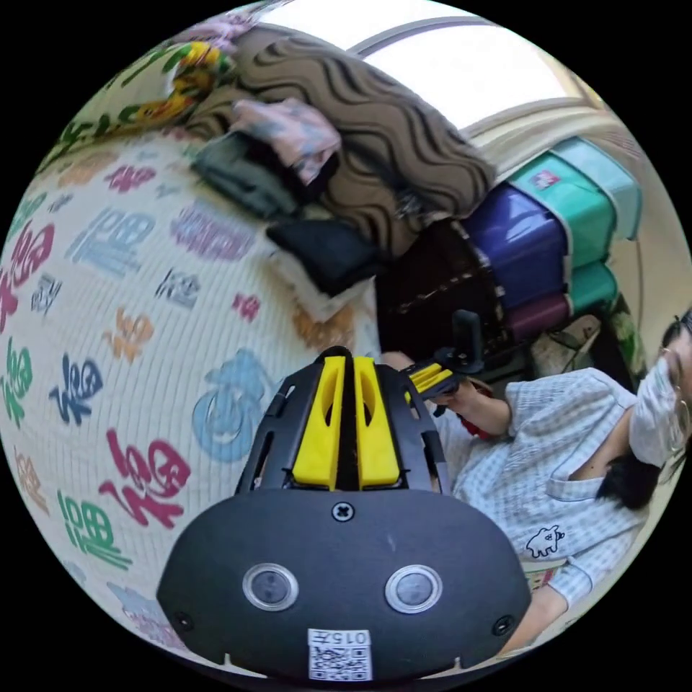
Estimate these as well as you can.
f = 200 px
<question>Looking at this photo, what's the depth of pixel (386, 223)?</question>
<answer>62.9 centimeters</answer>
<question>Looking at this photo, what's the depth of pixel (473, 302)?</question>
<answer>57.9 centimeters</answer>
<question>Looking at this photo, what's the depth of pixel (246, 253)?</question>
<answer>30.2 centimeters</answer>
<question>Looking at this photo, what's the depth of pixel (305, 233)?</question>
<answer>31.0 centimeters</answer>
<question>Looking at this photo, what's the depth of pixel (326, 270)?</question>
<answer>28.4 centimeters</answer>
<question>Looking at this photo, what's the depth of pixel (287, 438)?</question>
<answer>7.1 centimeters</answer>
